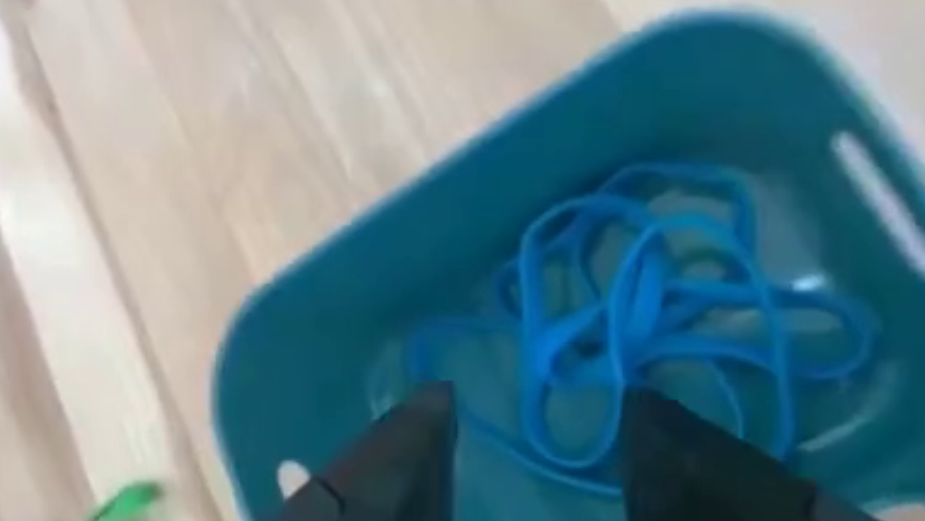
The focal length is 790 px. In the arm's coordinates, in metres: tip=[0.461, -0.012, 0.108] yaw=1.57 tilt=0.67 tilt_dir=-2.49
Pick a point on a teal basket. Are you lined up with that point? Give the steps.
Teal basket: pixel (717, 90)
Where the gripper would land if lowered straight down: (687, 406)
Offset right in the image ≈ 0.016 m
Offset up in the image ≈ 0.068 m
Image right, in the arm's axes = (cos(yaw), sin(yaw)) = (cos(1.57), sin(1.57)) = (0.001, 1.000)
Image up, in the arm's axes = (-sin(yaw), cos(yaw)) = (-1.000, 0.001)
Move = offset right × image right + offset up × image up = 0.016 × (0.001, 1.000) + 0.068 × (-1.000, 0.001) = (-0.068, 0.016) m
Target = tip + move = (0.461, -0.012) + (-0.068, 0.016) = (0.393, 0.004) m
Distance to move = √((-0.068)² + 0.016²) = 0.070 m
Lined up (within 0.02 m)? 0.070 ≥ 0.02, so no
